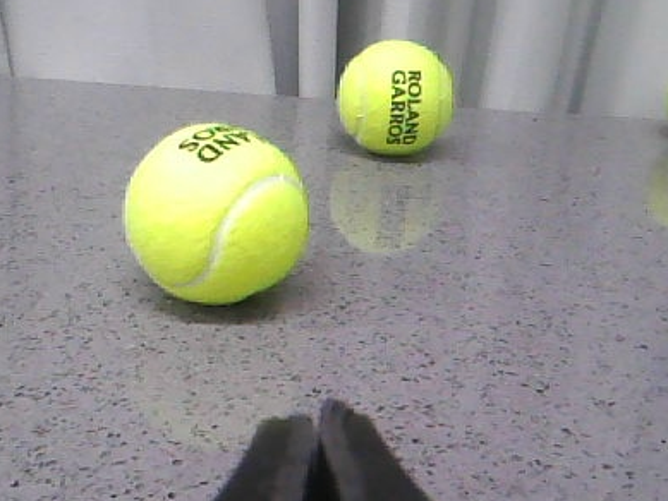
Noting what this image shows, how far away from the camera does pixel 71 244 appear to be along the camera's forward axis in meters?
0.368

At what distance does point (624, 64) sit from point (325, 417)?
0.597m

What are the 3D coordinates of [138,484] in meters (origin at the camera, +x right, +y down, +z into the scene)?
(-0.054, 0.064, 0.228)

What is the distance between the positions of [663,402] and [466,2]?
1.413ft

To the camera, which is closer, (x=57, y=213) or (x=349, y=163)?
(x=57, y=213)

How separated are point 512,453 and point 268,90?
445 mm

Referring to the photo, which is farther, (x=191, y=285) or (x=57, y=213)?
(x=57, y=213)

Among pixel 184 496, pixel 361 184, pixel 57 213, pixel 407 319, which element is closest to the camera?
pixel 184 496

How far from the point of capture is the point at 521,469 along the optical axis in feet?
0.809

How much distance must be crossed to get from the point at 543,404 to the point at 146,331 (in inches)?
5.52

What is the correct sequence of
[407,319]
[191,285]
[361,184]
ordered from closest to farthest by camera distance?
[191,285]
[407,319]
[361,184]

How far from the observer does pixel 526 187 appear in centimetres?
48.3

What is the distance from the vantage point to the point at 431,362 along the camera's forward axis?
0.298 meters

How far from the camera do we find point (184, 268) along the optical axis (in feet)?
0.964

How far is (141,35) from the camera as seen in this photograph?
625mm

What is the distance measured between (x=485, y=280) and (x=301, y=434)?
262 mm

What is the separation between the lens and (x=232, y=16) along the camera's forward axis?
620mm

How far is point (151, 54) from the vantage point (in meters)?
0.631

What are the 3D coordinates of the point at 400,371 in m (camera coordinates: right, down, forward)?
(0.023, 0.042, 0.290)

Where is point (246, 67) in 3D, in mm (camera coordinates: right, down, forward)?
(-66, -137, 636)

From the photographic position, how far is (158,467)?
0.235m

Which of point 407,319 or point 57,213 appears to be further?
point 57,213

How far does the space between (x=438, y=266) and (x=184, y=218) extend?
0.133 meters
